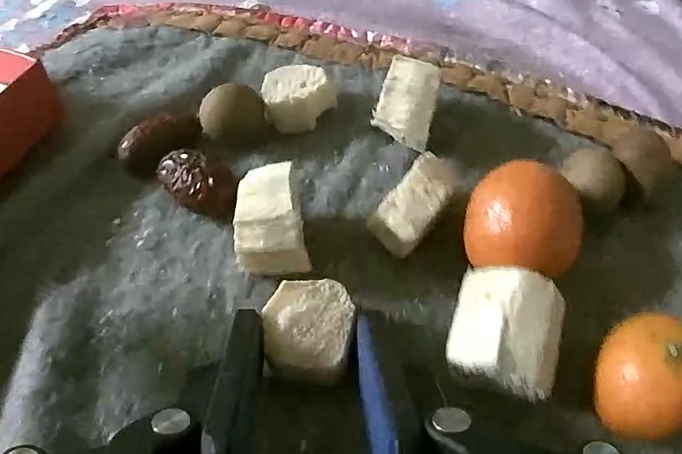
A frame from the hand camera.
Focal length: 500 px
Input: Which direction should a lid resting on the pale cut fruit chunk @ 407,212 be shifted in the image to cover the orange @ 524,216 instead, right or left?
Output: right
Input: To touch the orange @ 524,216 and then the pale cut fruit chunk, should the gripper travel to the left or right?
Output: left
